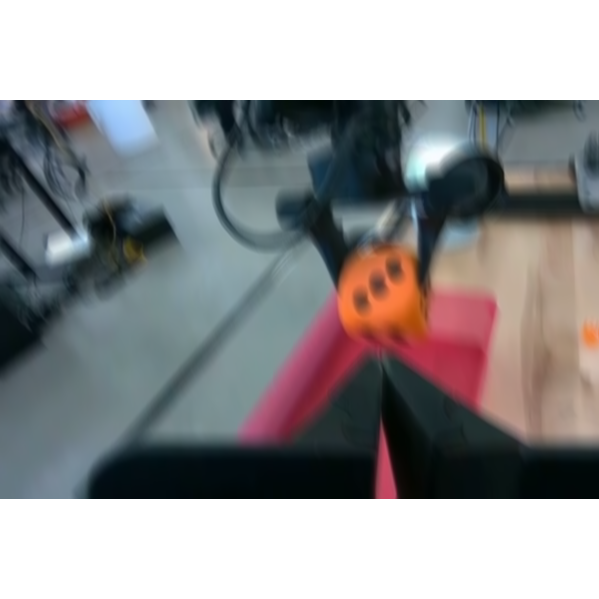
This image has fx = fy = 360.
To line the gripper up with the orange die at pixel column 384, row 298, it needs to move 2 cm to the right.
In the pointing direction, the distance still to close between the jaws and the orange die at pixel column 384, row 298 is 21 cm.
